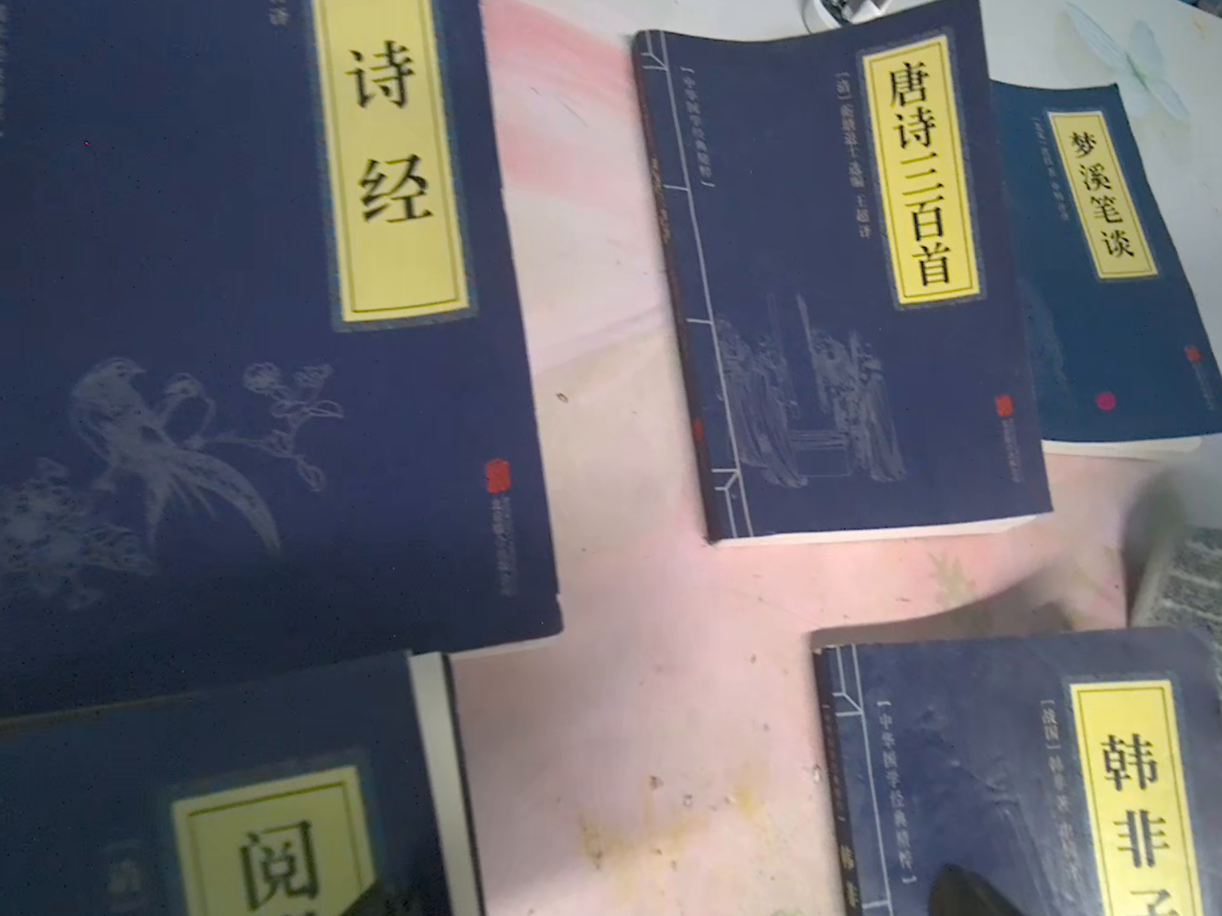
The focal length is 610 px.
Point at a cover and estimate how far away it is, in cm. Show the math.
Pixel: (825, 151)
Edge pixels: (807, 36), (877, 530)
Size in the image = sqrt((877 - 807)^2 + (530 - 36)^2) = 499 px
Real size: about 17.7 cm
Distance from the camera = focal length * real size / size in the image = 610 * 17.7 / 499 = 21.6 cm
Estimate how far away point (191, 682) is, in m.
0.123
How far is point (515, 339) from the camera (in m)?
0.148
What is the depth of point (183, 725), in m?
0.094
